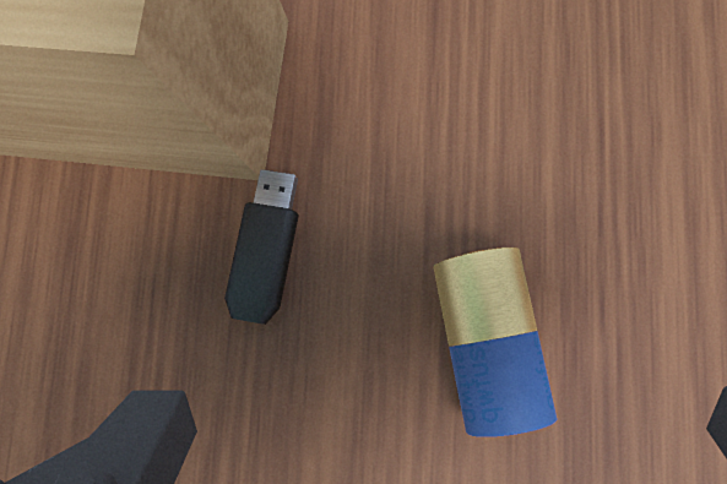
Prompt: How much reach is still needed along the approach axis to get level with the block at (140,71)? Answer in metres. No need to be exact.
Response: Looks like 0.05 metres.

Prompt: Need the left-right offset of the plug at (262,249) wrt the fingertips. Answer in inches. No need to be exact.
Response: Maybe 2 inches left.

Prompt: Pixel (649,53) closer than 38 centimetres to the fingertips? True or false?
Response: true

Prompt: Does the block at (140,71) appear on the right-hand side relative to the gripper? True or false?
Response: false

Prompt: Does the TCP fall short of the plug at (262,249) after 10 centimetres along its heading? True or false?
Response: false

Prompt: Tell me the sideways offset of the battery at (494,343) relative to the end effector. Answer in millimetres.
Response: Around 18 millimetres right.

